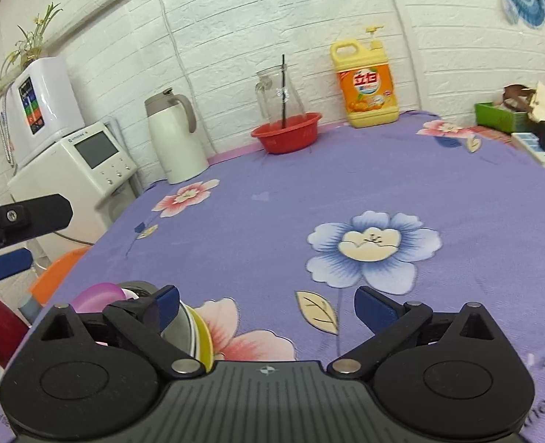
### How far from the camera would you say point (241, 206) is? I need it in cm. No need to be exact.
45 cm

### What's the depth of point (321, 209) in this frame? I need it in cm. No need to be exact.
36 cm

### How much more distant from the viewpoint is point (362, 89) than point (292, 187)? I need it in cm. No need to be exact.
15 cm

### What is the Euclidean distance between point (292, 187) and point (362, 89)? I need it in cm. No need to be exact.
37 cm

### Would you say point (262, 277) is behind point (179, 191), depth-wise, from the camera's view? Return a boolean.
false

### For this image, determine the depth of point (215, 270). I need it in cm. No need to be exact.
31 cm

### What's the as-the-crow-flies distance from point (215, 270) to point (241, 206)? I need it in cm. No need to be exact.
16 cm

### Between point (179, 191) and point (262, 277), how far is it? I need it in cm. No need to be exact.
43 cm

